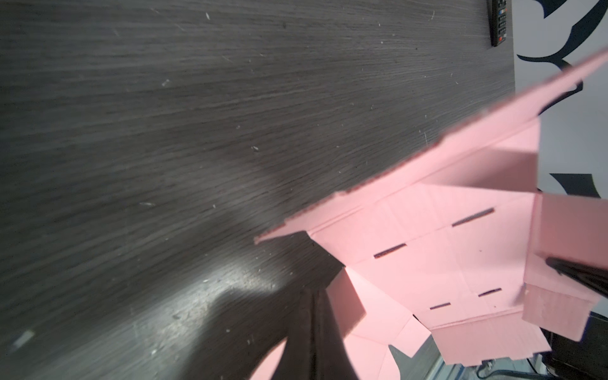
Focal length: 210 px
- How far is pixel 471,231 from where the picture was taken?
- 4.6 in
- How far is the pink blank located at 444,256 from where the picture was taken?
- 5.3 in
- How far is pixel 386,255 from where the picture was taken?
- 5.2 in
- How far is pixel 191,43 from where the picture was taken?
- 4.4 in
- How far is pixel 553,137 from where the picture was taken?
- 18.4 in
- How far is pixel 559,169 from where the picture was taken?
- 18.6 in
